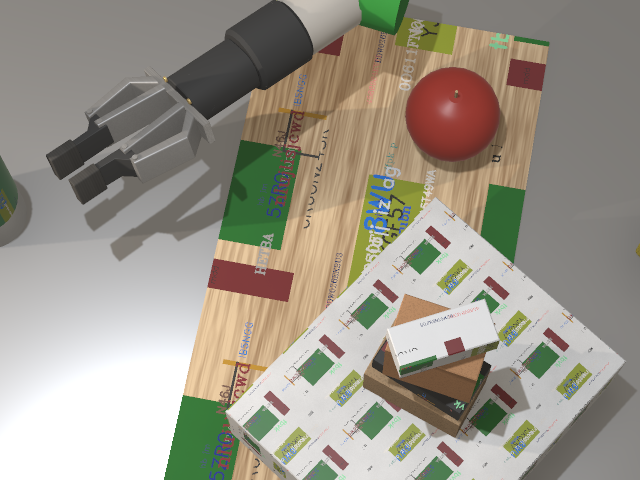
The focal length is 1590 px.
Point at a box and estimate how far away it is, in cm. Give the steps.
Position in the image: (442, 338)
Edges: (392, 354), (493, 322)
Apparent span = sqrt((493 - 392)^2 + (354 - 322)^2) = 106 px
Physical span: about 7.1 cm
Depth = focal length * physical span / apparent span = 1590 * 7.1 / 106 = 106.5 cm
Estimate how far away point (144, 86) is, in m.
1.231
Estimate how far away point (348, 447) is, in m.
1.188
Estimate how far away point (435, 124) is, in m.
1.287
